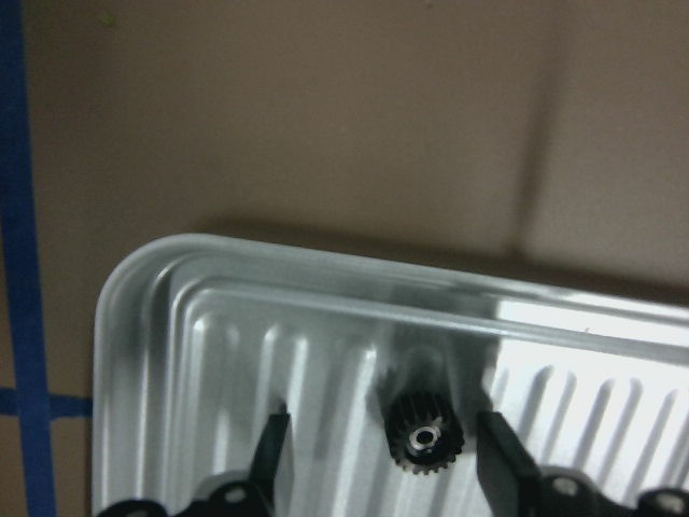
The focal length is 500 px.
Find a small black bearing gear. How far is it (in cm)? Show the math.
Position in the image: (424, 433)
Edge pixels: (415, 393), (432, 471)
Apparent size = √((432 - 415)² + (471 - 393)²) = 80 px
True size ≈ 2.2 cm
Distance from the camera = focal length · true size / apparent size = 500 · 2.2 / 80 = 13.8 cm
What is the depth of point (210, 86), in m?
0.127
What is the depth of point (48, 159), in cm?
13.2
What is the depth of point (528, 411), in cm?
15.1
